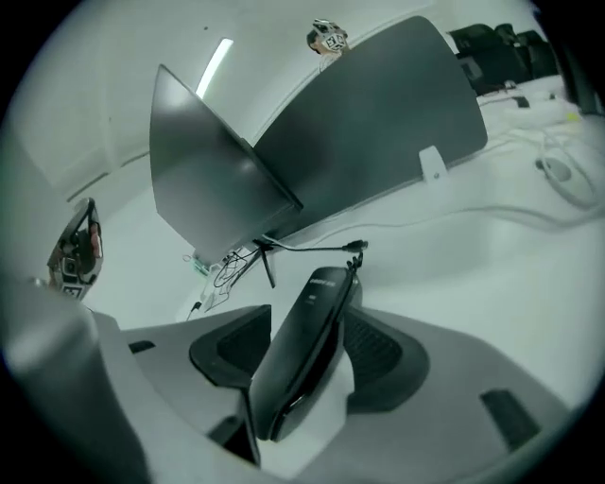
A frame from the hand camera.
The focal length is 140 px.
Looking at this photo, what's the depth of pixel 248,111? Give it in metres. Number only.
2.45

